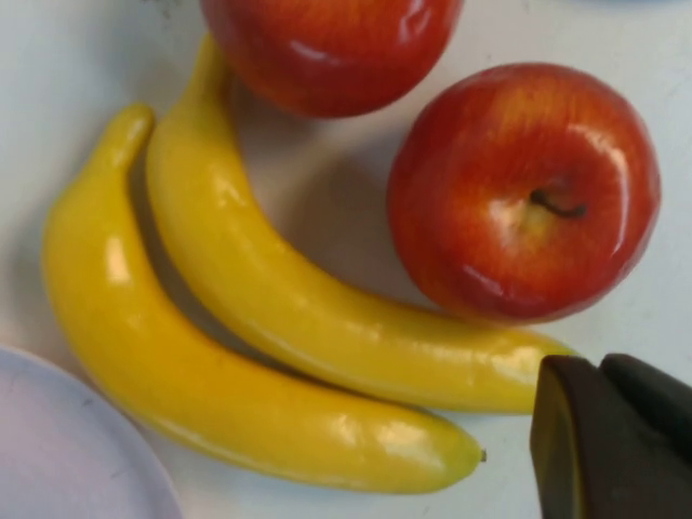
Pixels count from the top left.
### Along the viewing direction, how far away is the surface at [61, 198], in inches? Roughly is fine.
Looks like 9 inches.

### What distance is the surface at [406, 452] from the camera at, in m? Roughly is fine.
Somewhere near 0.23 meters.

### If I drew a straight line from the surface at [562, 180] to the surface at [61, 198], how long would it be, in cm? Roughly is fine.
It comes to 16 centimeters.

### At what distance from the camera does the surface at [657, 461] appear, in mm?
Around 77 millimeters.

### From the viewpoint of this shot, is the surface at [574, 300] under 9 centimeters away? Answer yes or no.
no

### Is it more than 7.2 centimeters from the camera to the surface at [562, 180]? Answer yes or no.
yes

